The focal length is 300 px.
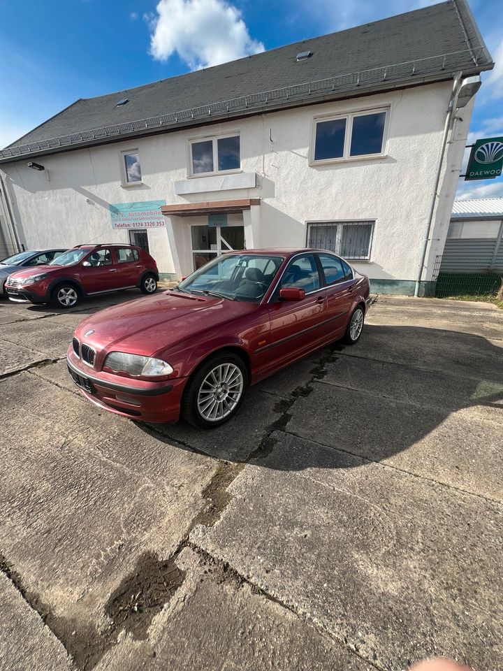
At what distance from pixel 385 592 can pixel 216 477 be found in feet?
3.99

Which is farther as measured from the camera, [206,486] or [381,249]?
[381,249]

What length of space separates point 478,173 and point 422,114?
8.84 feet

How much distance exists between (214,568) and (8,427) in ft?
8.26

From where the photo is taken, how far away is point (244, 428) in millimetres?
2830

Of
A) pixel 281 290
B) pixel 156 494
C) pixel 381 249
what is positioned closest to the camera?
pixel 156 494

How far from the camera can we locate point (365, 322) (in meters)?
6.50

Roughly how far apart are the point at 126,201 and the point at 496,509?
13911 mm

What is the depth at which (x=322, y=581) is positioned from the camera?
156cm

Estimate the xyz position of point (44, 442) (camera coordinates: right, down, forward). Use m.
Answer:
(-1.86, 0.95, 2.66)

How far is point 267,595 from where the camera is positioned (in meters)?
1.49

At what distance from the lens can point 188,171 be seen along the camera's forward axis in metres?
10.8

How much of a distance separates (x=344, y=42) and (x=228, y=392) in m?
14.6

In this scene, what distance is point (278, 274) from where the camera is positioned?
11.0ft

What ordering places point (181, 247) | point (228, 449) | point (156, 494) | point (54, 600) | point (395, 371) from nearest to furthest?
point (54, 600) < point (156, 494) < point (228, 449) < point (395, 371) < point (181, 247)

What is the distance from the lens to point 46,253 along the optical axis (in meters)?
9.57

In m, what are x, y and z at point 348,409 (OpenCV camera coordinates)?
(1.02, 0.78, 3.12)

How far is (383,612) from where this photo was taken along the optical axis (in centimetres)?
142

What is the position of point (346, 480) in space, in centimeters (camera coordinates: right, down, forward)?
(71, 107, 220)

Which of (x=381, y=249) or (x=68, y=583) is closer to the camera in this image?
(x=68, y=583)

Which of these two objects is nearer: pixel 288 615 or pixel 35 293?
pixel 288 615

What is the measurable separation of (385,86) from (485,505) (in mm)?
9733

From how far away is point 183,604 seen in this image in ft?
4.82
